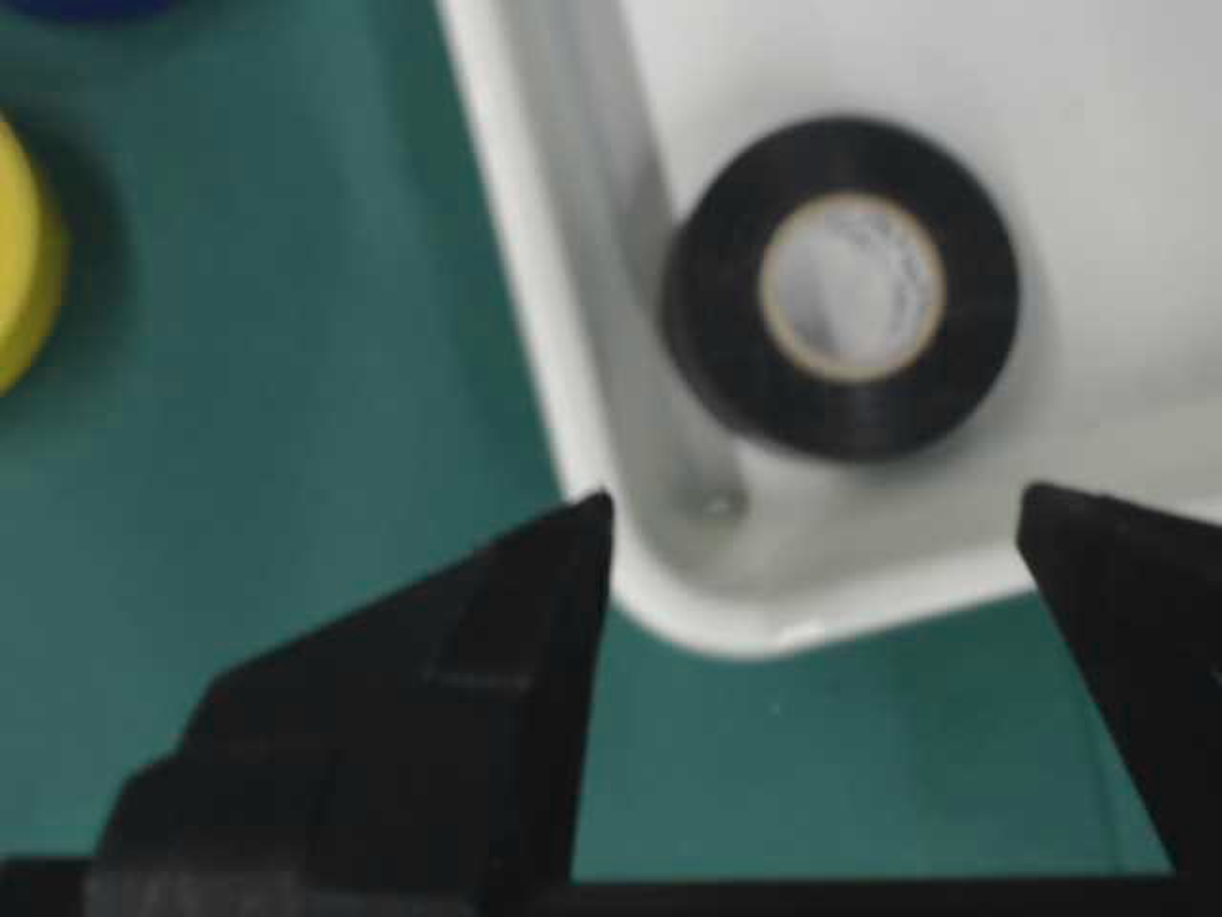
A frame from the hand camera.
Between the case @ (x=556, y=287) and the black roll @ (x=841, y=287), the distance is 3 in.
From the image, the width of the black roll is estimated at 3 in.
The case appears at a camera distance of 9 in.
